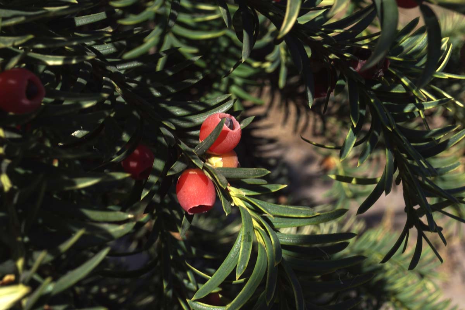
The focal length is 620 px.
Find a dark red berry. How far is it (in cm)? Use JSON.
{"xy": [372, 70], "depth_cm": 16.9}
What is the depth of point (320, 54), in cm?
17.9
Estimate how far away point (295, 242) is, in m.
0.162
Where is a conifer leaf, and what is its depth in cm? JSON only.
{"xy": [245, 241], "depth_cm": 15.4}
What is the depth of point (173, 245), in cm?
20.3
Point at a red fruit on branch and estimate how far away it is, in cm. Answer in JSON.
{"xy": [195, 191], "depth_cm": 15.6}
